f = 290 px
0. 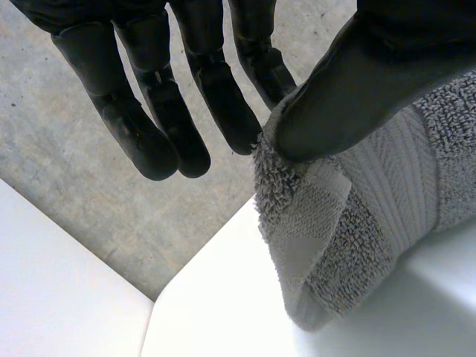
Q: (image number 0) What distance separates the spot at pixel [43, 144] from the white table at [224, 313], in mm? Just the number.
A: 488
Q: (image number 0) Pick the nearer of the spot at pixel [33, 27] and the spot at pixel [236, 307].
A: spot at pixel [236, 307]
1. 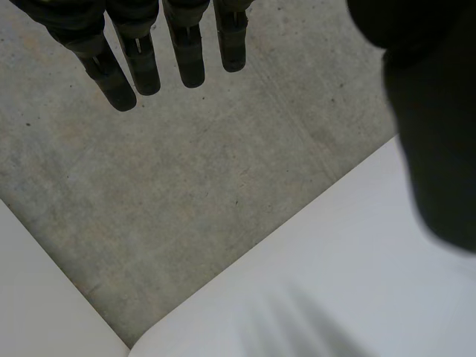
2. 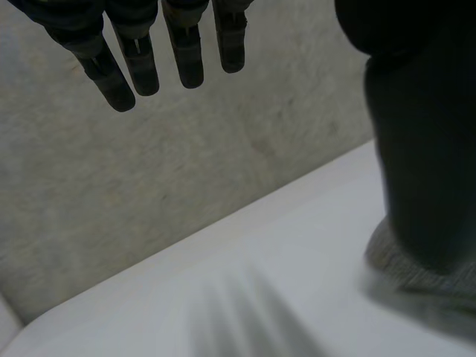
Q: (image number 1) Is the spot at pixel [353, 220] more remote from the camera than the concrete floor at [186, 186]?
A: no
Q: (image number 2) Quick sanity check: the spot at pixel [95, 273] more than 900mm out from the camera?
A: no
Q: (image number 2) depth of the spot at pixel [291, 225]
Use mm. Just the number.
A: 464
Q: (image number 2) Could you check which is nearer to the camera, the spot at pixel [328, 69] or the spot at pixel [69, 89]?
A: spot at pixel [69, 89]
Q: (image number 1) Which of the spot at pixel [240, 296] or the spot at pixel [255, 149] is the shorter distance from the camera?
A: spot at pixel [240, 296]
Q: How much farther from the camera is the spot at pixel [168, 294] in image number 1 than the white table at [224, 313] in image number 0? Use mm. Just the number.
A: 244
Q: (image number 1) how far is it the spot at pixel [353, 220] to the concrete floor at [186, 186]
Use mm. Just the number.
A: 328
